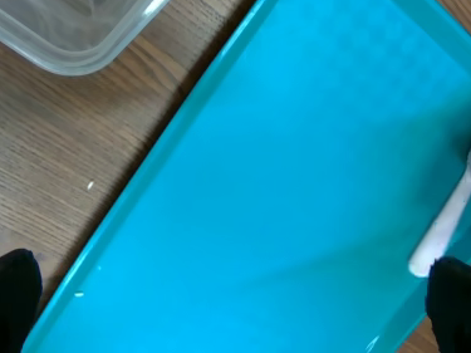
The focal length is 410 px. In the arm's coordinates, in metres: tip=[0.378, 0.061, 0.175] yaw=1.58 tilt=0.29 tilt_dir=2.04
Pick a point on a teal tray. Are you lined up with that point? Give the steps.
Teal tray: pixel (243, 258)
Spot straight below the gripper: (160, 90)
Offset right in the picture ≈ 0.058 m
Offset up in the picture ≈ -0.138 m
Picture right, in the arm's axes = (cos(yaw), sin(yaw)) = (cos(1.58), sin(1.58)) = (-0.009, 1.000)
Picture up, in the arm's axes = (-sin(yaw), cos(yaw)) = (-1.000, -0.009)
Move = offset right × picture right + offset up × picture up = 0.058 × (-0.009, 1.000) + (-0.138) × (-1.000, -0.009) = (0.137, 0.059) m
Target = tip + move = (0.378, 0.061) + (0.137, 0.059) = (0.515, 0.120) m
Distance to move = √(0.137² + 0.059²) = 0.149 m
Lined up (within 0.02 m)? 0.149 ≥ 0.02, so no
